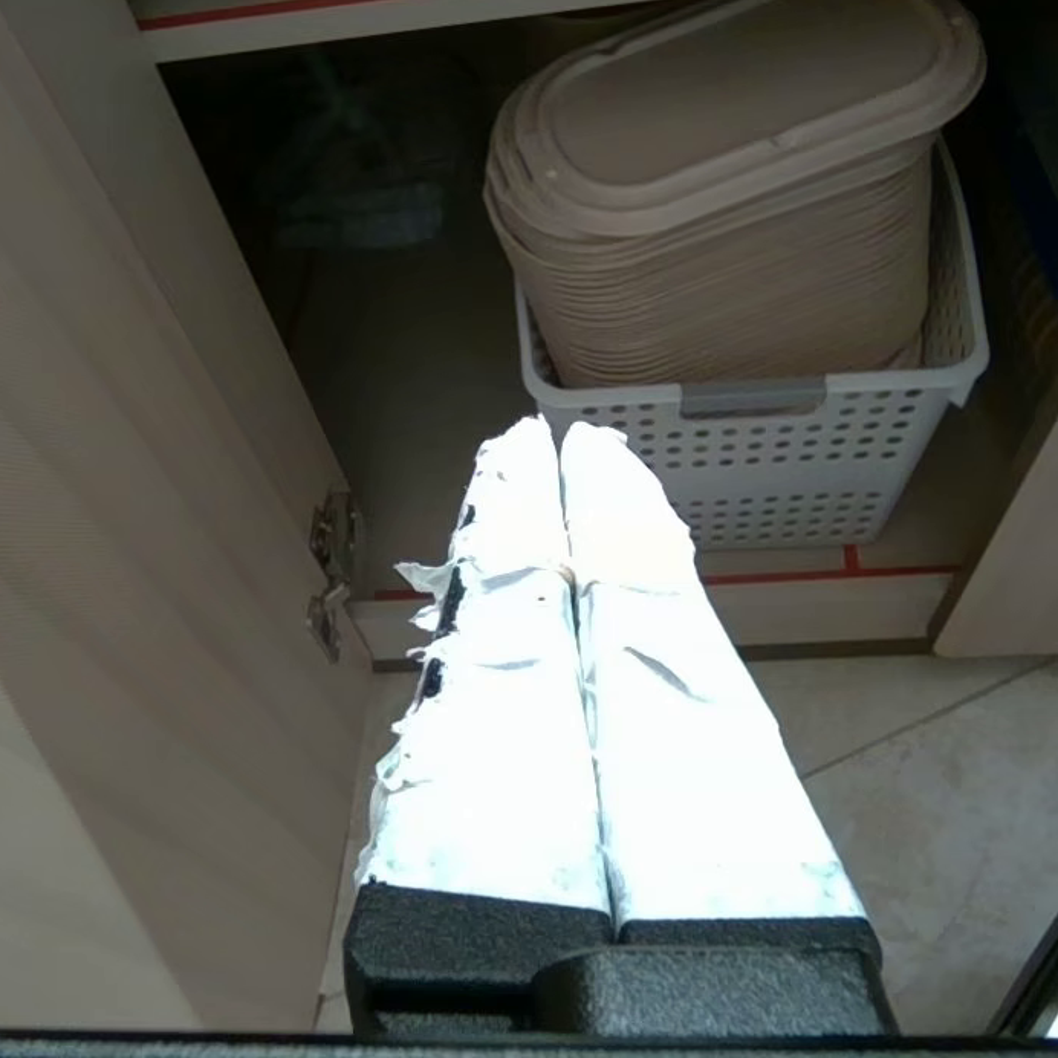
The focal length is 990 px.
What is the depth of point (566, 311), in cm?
55.8
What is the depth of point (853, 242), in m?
0.53
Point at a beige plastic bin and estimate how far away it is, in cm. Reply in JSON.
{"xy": [707, 161], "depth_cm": 47.7}
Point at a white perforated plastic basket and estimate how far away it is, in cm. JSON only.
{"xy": [782, 459], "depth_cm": 62.4}
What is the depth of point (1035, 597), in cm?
61.2
